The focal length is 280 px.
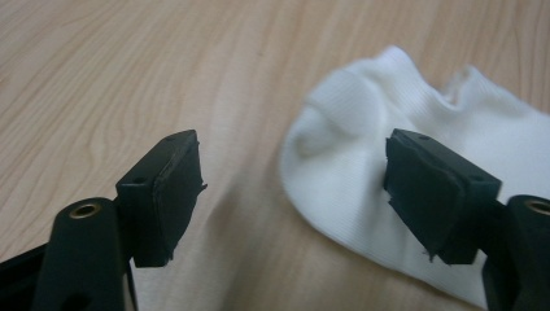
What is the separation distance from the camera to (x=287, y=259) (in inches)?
4.04

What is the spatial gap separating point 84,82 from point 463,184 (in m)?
0.17

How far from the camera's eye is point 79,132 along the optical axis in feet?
0.43

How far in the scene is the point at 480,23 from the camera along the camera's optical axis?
5.84 inches

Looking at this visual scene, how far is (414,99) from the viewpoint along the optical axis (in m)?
0.11

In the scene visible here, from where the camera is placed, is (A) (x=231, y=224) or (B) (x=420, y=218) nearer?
(B) (x=420, y=218)

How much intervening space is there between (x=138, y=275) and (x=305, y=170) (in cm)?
7.3

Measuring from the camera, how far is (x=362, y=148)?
10.6 cm

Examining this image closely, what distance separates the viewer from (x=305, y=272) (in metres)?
0.10

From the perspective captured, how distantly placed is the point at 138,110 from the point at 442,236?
13.3 cm

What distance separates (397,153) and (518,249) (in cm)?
4.2

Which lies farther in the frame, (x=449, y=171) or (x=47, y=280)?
(x=449, y=171)

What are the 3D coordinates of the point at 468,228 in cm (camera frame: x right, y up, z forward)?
(4.6, -1.7, 6.7)

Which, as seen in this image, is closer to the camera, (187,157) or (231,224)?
(187,157)

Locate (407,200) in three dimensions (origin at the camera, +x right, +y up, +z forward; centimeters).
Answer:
(4.1, -1.4, 8.6)

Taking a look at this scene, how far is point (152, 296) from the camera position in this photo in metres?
0.10

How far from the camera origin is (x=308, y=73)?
14.0cm

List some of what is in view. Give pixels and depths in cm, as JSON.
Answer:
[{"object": "sock", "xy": [348, 163], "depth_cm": 10.4}]
